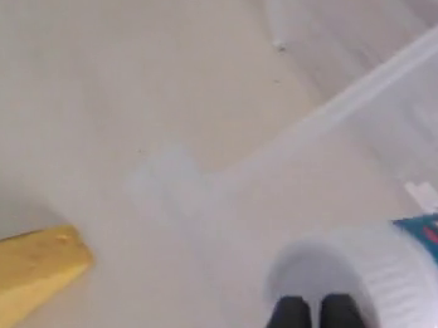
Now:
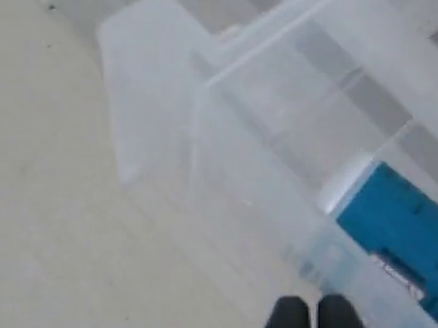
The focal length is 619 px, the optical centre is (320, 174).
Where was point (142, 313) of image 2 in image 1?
hidden
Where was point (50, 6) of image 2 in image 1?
[281, 49]
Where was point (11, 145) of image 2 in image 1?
[244, 162]
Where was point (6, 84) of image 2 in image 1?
[244, 113]
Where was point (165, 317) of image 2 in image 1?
hidden
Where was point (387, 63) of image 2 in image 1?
out of view
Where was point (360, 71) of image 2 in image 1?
out of view
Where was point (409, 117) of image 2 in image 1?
out of view
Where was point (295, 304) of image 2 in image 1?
on the gripper
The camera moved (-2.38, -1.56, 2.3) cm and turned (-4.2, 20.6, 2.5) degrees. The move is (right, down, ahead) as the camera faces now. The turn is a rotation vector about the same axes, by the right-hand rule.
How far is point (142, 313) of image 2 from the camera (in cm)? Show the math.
Same point in image 1: hidden, so can't triangulate
Estimated depth ≈ 31.8 cm
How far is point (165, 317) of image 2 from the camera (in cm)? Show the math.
Same point in image 1: hidden, so can't triangulate
Estimated depth ≈ 32.0 cm
